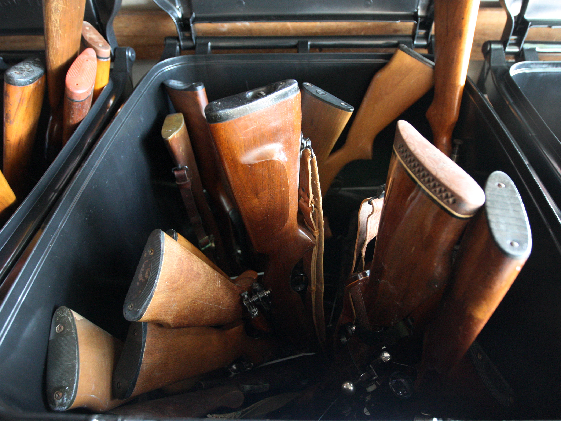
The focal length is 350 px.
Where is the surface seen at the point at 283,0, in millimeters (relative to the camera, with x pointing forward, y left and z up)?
(881, -8, 535)

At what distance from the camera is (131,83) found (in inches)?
33.9

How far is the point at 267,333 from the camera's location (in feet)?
2.51

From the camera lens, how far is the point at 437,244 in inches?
15.6

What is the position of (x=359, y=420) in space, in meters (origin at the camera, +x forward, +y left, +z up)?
(0.59, -0.14, -0.36)

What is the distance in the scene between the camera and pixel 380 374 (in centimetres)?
64

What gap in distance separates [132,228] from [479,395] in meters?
0.66

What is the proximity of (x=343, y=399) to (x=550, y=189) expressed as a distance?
48 cm

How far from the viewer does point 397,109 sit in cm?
85

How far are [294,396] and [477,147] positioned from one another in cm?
63

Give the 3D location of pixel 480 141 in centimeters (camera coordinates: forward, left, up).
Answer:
(68, -40, 14)

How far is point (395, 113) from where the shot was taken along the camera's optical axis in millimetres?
859

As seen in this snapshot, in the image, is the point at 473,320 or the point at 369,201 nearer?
the point at 473,320

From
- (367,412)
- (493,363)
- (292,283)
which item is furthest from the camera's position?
(292,283)

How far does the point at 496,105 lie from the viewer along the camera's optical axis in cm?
71

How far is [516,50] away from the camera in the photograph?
2.67ft

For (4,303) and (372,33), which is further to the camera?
(372,33)

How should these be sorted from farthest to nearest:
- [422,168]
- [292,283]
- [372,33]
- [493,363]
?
[372,33]
[292,283]
[493,363]
[422,168]

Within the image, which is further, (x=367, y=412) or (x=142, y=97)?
(x=142, y=97)

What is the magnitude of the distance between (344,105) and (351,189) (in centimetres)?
34

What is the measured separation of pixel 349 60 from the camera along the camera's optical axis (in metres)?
0.85

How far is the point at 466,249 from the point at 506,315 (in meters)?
0.19

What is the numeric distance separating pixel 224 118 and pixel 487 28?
3.24 feet
